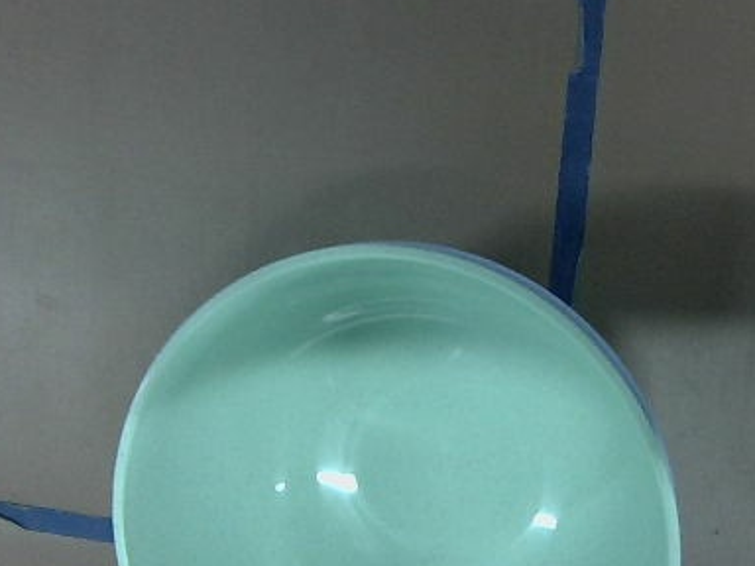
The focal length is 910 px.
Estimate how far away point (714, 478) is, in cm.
30.3
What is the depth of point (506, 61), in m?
0.295
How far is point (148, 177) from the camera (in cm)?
31.9
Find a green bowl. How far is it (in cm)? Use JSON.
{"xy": [386, 447], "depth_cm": 30.7}
